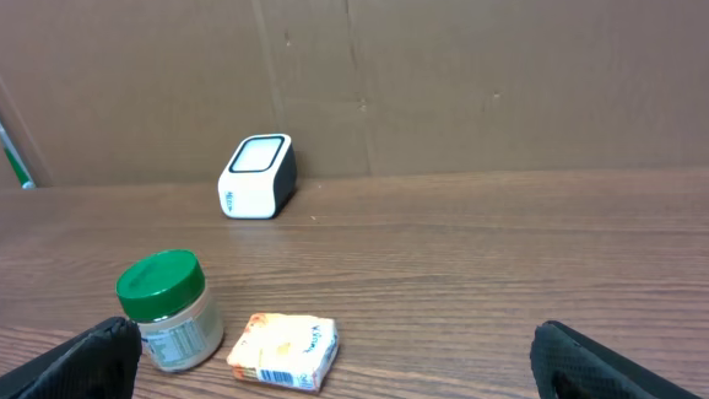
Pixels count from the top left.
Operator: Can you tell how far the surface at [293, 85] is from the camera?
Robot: 24.7 in
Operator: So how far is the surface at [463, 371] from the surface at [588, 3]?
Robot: 17.9 in
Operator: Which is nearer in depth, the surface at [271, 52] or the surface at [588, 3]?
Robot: The surface at [588, 3]
